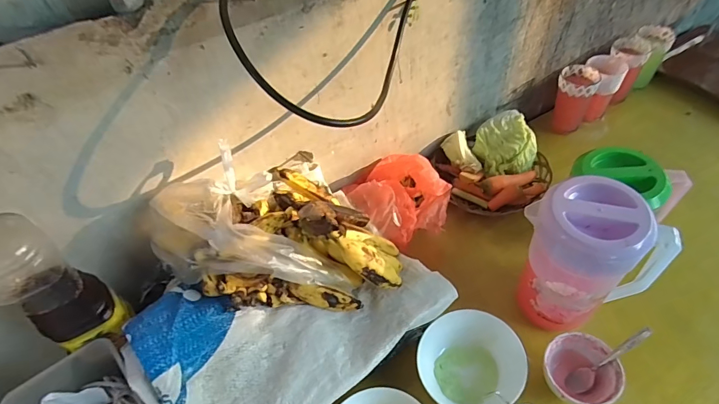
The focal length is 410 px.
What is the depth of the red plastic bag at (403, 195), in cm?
68.2
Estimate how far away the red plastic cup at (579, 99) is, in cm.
87.5
